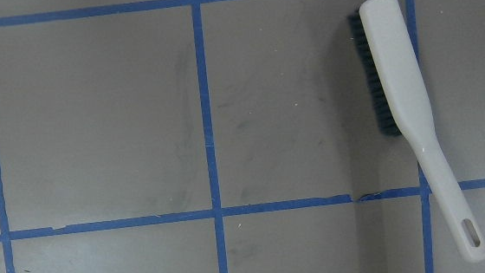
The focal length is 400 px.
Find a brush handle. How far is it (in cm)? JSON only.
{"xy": [453, 204], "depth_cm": 38.5}
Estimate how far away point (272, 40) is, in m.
0.444
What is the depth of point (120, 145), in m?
0.453
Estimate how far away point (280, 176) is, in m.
0.456
